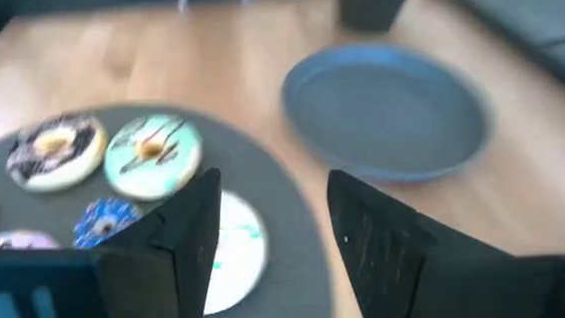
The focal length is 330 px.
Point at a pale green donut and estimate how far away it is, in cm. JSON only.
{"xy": [147, 177], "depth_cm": 25.8}
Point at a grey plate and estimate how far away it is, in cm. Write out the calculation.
Position in the image: (386, 115)
Edge pixels: (284, 106), (485, 119)
Size in pixels = sqrt((485 - 284)^2 + (119 - 106)^2) = 201 px
Physical size: about 18.8 cm
Distance = focal length * physical size / size in pixels = 330 * 18.8 / 201 = 30.9 cm
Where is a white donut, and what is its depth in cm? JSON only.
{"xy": [56, 155], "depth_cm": 27.8}
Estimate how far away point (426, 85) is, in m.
0.35
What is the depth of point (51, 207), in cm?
27.3
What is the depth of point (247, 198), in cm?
26.9
